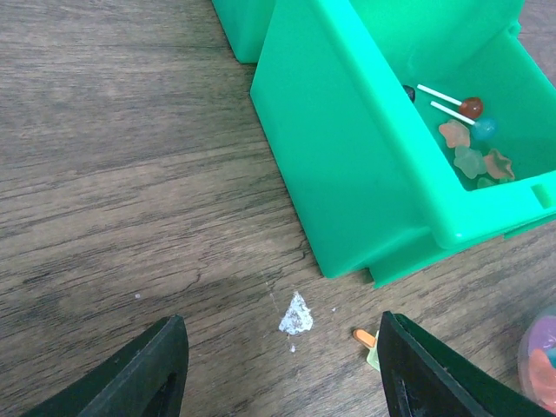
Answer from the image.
### distance gripper fingertips→the green bin at pixel (385, 204)?
47 millimeters

